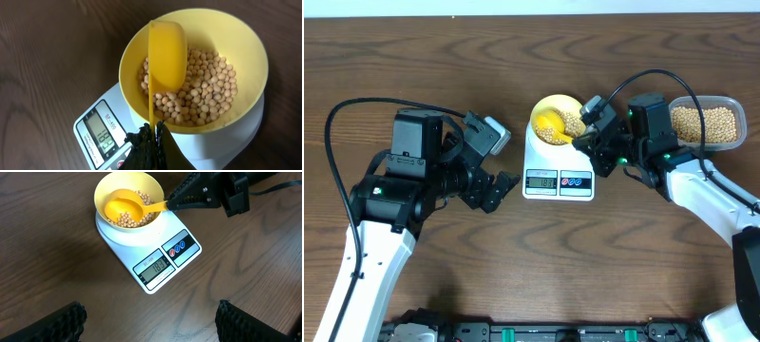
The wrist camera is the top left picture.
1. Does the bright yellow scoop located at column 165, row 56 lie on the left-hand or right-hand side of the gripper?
Right
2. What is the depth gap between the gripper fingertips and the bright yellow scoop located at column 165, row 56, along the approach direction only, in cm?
3.7 cm
